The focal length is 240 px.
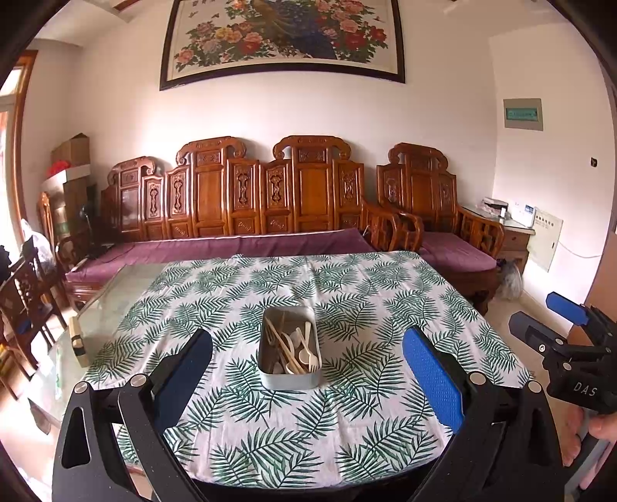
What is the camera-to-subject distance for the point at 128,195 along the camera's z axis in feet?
4.592

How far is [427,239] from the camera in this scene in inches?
55.37

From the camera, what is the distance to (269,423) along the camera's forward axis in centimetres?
34.4

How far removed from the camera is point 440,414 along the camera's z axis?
7.0cm

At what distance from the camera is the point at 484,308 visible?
1267 millimetres

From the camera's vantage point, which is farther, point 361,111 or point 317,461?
point 361,111

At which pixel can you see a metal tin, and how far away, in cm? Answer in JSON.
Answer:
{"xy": [289, 380], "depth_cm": 39.7}

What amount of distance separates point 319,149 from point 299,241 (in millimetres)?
644

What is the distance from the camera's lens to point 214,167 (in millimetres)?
1422

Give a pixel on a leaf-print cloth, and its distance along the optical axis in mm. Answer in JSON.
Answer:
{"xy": [386, 309], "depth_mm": 644}

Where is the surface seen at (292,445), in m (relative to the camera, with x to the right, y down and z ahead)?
(-0.026, 0.299, 0.307)

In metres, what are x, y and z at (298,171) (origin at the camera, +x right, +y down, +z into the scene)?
(-0.063, -0.602, 1.480)

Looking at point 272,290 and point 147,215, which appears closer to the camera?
point 272,290

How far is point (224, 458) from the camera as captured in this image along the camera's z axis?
269mm

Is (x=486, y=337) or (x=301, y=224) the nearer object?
(x=486, y=337)

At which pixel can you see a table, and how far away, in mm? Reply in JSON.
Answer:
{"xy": [116, 294], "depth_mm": 671}

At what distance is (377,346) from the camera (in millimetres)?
519

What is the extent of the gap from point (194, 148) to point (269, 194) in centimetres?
64.4

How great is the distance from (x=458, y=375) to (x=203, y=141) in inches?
68.32

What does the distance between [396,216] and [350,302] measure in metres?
0.582
